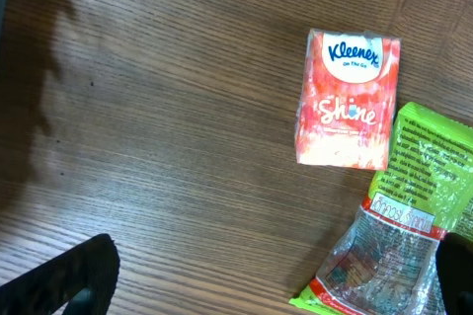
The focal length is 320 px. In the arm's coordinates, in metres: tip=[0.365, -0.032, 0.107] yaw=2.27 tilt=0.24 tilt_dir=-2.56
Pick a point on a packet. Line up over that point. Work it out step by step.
Packet: pixel (352, 62)
Going straight down, the gripper lands at: (272, 149)
Offset right in the picture ≈ 0.041 m
Offset up in the picture ≈ 0.057 m
Picture right, in the arm's axes = (cos(yaw), sin(yaw)) = (cos(2.27), sin(2.27)) = (-0.644, 0.765)
Picture up, in the arm's axes = (-sin(yaw), cos(yaw)) = (-0.765, -0.644)
Move = offset right × picture right + offset up × picture up = 0.041 × (-0.644, 0.765) + 0.057 × (-0.765, -0.644) = (-0.070, -0.005) m
New position = tip + move = (0.365, -0.032) + (-0.070, -0.005) = (0.295, -0.037) m
Length of the move = √((-0.070)² + (-0.005)²) = 0.070 m
Lined up to begin with (within 0.02 m)? 0.070 ≥ 0.02, so no
